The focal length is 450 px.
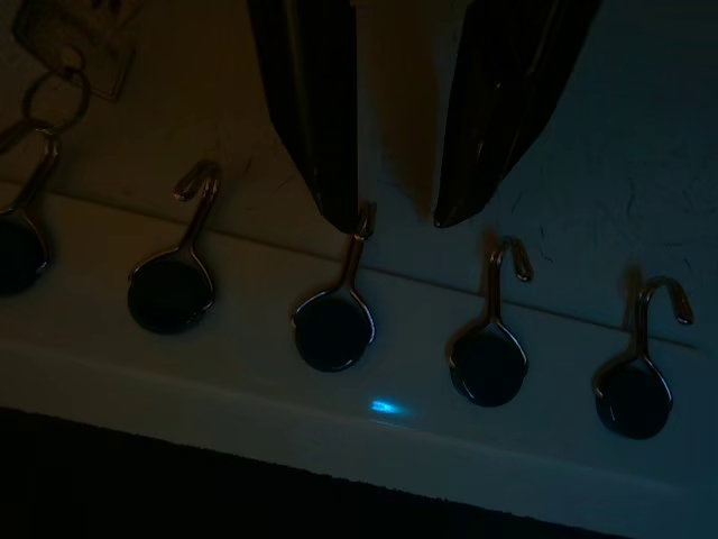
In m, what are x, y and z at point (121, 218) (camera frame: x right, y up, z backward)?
(-0.060, 0.015, -0.112)

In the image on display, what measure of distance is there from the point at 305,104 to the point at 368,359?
6.7 cm

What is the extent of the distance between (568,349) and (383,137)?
0.077 meters

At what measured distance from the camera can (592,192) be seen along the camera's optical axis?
128 mm

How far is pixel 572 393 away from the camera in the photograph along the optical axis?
12.3cm

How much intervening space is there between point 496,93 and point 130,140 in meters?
0.091

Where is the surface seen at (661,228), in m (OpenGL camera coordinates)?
(0.089, 0.014, -0.130)

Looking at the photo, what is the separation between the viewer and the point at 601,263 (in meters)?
0.127

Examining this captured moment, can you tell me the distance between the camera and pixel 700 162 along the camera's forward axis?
0.435 ft

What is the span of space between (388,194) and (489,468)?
79 mm

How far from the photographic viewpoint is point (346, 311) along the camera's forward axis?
11.5cm

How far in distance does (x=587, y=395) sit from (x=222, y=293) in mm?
103

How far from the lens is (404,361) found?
118 mm

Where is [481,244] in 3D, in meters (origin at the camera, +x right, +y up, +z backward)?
(0.033, 0.009, -0.122)

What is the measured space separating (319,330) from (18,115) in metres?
0.094

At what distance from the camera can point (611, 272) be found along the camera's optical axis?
127 mm

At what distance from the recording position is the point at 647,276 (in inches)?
5.05

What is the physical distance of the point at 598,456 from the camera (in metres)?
0.122
